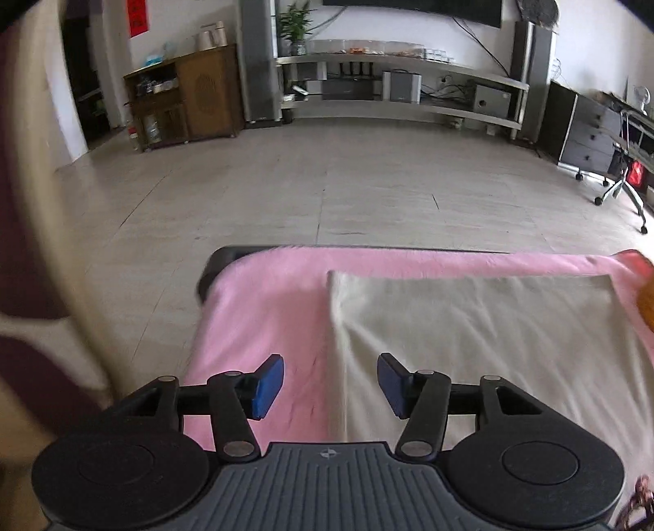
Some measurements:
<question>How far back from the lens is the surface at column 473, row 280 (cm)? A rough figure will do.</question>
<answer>30</answer>
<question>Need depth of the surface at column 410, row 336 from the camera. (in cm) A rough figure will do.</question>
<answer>26</answer>
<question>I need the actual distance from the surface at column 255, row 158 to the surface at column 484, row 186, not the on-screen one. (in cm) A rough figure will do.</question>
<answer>115</answer>
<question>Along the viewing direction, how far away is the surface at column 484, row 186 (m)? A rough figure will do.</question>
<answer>1.25</answer>
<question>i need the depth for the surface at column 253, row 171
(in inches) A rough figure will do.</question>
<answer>53</answer>
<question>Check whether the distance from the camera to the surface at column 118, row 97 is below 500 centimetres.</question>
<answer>yes</answer>
